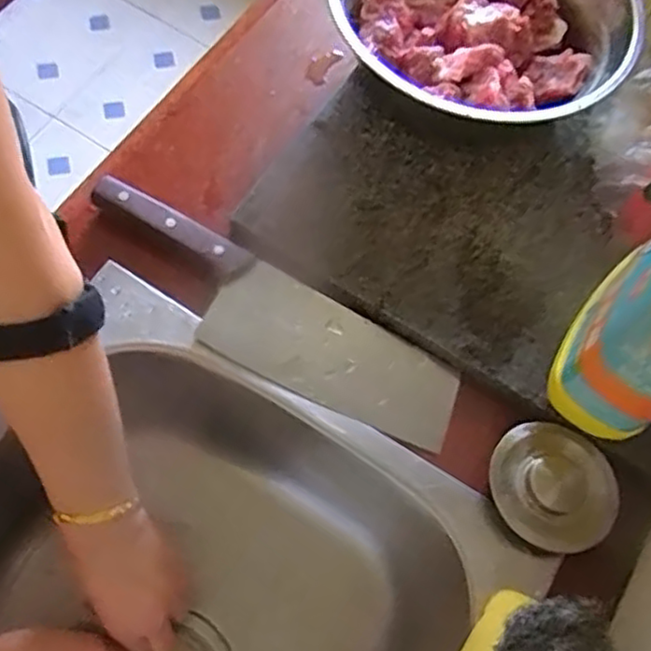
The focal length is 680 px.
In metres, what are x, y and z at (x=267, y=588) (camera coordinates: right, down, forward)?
(-0.048, 0.219, 0.552)

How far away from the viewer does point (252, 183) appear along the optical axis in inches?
20.05

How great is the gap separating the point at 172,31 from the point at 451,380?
1385 millimetres

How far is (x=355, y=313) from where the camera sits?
0.484 m

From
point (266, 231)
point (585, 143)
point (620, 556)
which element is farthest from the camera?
point (585, 143)

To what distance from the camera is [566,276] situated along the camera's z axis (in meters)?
0.505

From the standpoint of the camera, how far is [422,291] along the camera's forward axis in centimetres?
48.7

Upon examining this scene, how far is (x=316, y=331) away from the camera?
47.3 centimetres

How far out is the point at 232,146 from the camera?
53.4 cm

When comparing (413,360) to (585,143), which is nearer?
(413,360)

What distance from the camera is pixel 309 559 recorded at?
0.551 metres

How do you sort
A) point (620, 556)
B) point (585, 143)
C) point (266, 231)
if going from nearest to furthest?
point (620, 556) < point (266, 231) < point (585, 143)

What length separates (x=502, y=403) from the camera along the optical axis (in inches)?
18.46

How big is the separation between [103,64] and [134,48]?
8.8 cm

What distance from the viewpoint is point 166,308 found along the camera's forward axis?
1.538 ft

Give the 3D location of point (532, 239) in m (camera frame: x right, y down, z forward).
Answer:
(0.153, -0.063, 0.519)

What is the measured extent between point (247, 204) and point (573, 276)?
0.241 m

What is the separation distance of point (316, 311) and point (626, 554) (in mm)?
253

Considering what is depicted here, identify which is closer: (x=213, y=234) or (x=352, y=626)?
(x=213, y=234)

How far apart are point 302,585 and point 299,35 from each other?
1.512 feet

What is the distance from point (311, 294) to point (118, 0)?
4.537 feet

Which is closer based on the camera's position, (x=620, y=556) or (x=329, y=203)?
(x=620, y=556)

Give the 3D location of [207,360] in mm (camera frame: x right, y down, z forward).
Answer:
(-80, 23, 456)
